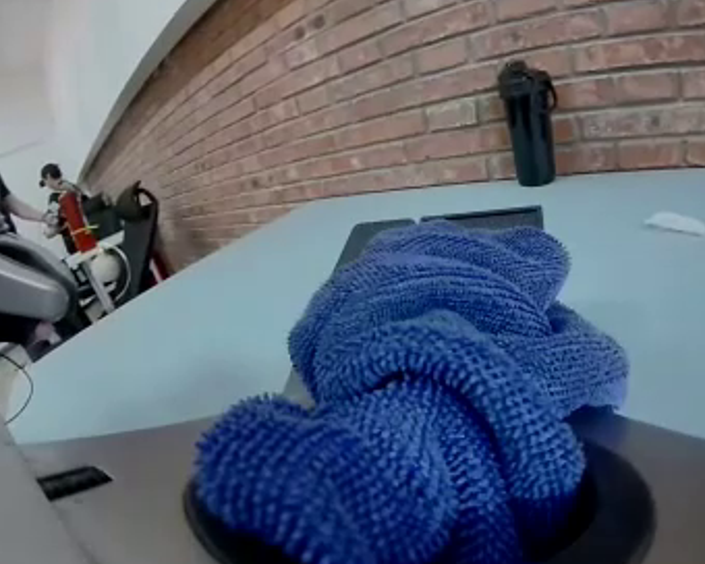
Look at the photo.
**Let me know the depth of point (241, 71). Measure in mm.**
About 840 mm

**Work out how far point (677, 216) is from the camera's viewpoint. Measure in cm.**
About 23.1 cm

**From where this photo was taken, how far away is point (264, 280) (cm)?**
About 46.1 cm

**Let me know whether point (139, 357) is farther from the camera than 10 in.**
Yep

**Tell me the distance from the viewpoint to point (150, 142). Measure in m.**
About 1.505 m

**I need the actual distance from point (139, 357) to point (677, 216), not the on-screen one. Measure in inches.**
About 26.1 in

